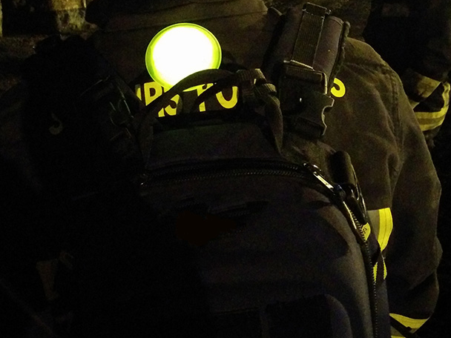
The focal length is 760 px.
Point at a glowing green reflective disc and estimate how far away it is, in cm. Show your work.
Pixel: (181, 52)
Opposite edges: (146, 66), (216, 40)
Apparent size = √((216 − 146)² + (66 − 40)²) = 75 px
True size ≈ 9.2 cm
Distance from the camera = focal length × true size / apparent size = 760 × 9.2 / 75 = 93.2 cm
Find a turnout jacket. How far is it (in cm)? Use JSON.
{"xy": [243, 45], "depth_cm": 96.7}
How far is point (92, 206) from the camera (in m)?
0.848
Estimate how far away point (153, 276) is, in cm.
79.7
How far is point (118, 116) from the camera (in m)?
0.868
